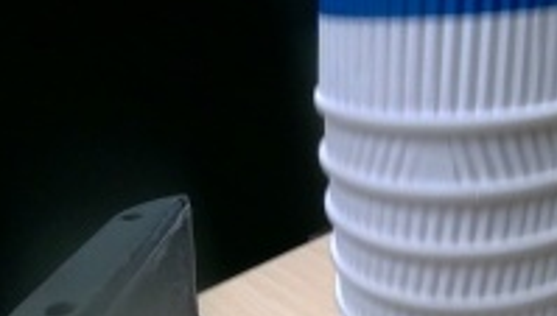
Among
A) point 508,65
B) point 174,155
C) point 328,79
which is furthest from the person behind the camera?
point 174,155

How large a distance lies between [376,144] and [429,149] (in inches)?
0.51

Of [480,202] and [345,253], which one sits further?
[345,253]

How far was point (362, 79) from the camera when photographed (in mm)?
139

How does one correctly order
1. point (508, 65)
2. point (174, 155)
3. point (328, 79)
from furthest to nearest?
point (174, 155) > point (328, 79) > point (508, 65)

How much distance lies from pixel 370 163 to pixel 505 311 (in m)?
0.048

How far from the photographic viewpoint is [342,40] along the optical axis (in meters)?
0.142

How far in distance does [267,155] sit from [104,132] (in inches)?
16.02

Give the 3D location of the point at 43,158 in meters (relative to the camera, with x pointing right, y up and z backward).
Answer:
(-0.460, -0.002, -1.280)

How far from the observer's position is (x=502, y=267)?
0.137 metres

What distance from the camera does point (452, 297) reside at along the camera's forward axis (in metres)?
0.142

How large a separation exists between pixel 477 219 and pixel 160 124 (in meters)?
1.300

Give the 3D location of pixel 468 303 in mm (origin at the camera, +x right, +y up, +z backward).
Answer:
(46, -35, -140)

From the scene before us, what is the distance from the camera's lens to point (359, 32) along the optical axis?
5.39 inches

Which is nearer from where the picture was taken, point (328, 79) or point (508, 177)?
point (508, 177)

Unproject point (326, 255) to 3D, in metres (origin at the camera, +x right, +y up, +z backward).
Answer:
(0.055, -0.109, -0.673)

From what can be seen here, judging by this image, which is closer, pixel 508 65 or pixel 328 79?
pixel 508 65

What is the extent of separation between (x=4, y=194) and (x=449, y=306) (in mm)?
1245

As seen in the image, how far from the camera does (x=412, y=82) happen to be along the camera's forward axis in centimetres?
13.1

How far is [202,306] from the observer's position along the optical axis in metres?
0.617

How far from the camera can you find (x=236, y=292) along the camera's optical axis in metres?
0.630

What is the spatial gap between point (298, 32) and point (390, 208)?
4.746 ft

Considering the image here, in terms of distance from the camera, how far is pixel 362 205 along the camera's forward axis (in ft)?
0.484
